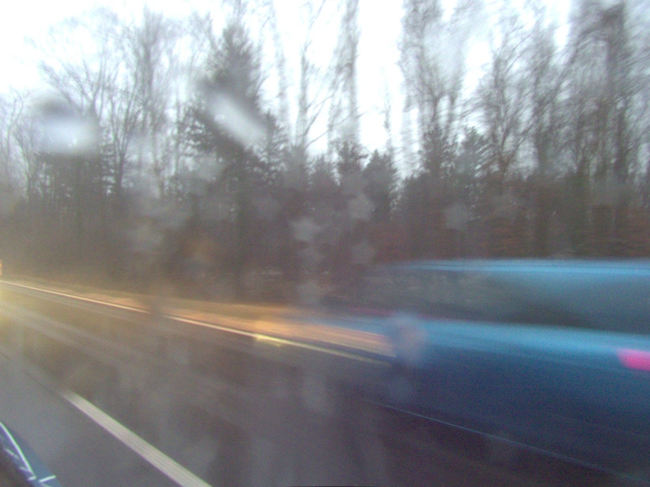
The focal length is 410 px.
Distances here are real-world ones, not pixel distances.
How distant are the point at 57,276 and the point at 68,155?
29.0 metres

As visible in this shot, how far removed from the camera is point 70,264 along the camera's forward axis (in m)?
40.3

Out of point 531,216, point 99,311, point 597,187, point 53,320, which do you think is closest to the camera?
point 53,320

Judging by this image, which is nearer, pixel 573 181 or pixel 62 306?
pixel 62 306

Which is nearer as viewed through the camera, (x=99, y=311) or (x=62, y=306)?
(x=99, y=311)

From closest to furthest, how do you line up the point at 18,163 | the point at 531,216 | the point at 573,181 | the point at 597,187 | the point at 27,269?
the point at 597,187, the point at 531,216, the point at 573,181, the point at 27,269, the point at 18,163

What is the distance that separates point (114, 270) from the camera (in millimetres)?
34663

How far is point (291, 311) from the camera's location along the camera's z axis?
1576cm

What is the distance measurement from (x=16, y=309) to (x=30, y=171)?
6425 cm

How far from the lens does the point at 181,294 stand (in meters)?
19.6

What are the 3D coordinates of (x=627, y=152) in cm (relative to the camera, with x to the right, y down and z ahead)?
(2062, -603, 2704)

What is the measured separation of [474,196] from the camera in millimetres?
14303

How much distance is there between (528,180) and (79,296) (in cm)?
1678

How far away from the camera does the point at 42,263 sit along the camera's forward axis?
40.5 m

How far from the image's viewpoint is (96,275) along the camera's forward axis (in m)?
35.4

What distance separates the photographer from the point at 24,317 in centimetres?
979

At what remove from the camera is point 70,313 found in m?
10.4

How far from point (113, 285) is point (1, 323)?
22.4m

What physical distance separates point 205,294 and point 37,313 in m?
8.50

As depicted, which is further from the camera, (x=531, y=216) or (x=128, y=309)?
(x=531, y=216)

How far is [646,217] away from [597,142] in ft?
11.7

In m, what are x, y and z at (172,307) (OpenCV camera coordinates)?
(-4.64, 1.89, 12.53)

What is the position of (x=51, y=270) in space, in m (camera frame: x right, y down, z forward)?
(-24.34, 2.28, 36.85)
